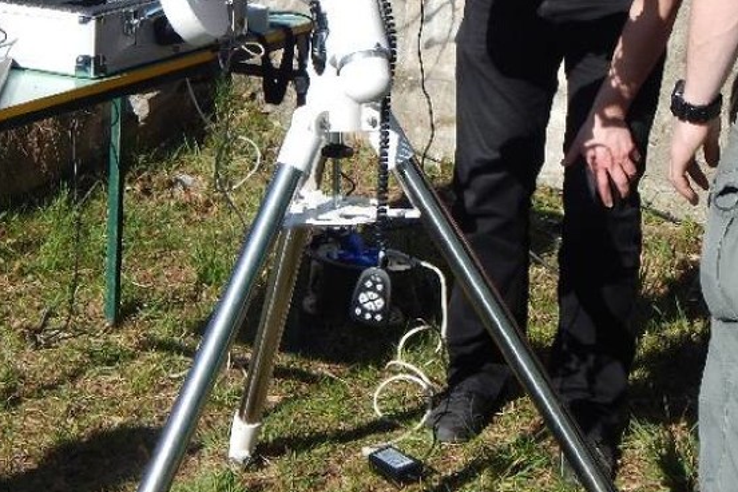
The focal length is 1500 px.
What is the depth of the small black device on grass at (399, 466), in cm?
340.4
